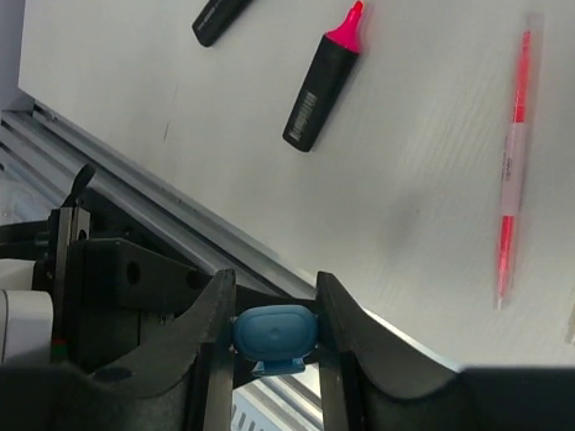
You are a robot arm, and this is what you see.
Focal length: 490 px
Where along the depth axis is pixel (360, 98), counting from the camera?
A. 1.3 in
B. 12.1 in
C. 2.7 in
D. 5.7 in
Answer:
B
What's the range from the camera to pixel (261, 352)?
A. 9.7 in
B. 4.8 in
Answer:
B
Is it pixel (80, 127) or pixel (460, 305) that's farther from the camera?
A. pixel (80, 127)
B. pixel (460, 305)
Answer:
A
Give the depth of pixel (343, 214) relative to the camera.
A. 12.8 in
B. 6.7 in
Answer:
A
Is pixel (213, 284) in front of pixel (116, 225), as seen from the camera?
A. Yes
B. No
Answer:
A
